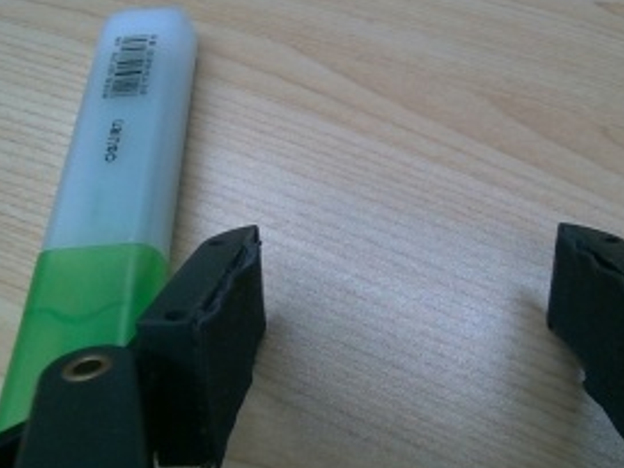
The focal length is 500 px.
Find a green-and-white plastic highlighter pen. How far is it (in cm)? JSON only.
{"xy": [102, 262], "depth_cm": 10.0}
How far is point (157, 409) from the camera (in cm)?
6.4
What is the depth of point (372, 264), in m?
0.116
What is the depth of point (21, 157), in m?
0.131
